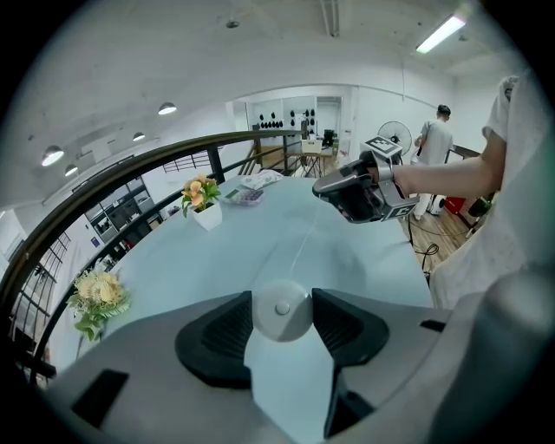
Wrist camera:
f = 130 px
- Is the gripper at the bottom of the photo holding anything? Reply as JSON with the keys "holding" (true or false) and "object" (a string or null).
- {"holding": false, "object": null}
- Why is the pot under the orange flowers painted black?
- It isn't black; it's white.
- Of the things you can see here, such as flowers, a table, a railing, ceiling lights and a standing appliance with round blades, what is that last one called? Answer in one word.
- Fan
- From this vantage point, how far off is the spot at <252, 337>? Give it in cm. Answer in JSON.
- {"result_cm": 14.3}
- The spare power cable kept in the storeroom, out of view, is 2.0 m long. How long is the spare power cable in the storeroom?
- The spare power cable is 2.0 m long.
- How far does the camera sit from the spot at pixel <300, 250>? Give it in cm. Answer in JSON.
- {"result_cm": 27.7}
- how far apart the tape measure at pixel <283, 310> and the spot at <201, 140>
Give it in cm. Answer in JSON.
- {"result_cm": 82.0}
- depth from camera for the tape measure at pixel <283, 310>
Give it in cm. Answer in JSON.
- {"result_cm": 8.6}
